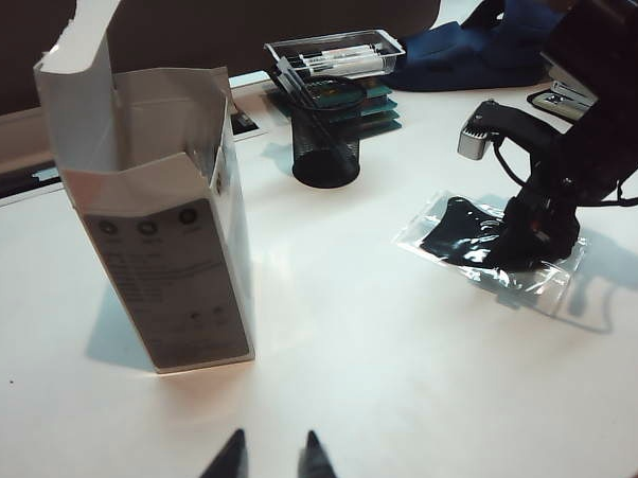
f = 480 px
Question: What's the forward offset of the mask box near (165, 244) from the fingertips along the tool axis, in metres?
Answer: 0.193

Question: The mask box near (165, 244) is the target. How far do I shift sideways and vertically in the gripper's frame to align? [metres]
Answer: left: 0.087, down: 0.056

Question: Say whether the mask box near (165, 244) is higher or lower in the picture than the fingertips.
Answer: higher

